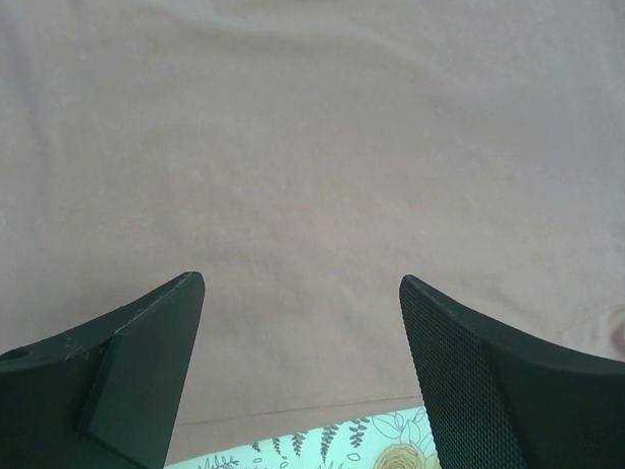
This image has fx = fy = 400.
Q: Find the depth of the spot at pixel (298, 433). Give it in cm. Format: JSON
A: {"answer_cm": 24.2}
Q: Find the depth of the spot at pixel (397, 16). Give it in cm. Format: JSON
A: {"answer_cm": 27.4}
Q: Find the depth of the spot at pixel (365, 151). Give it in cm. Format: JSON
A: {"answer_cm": 26.2}
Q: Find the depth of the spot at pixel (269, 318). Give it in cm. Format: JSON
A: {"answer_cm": 23.9}
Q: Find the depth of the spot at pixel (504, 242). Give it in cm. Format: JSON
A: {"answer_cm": 29.5}
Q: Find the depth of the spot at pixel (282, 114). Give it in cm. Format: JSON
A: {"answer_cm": 24.6}
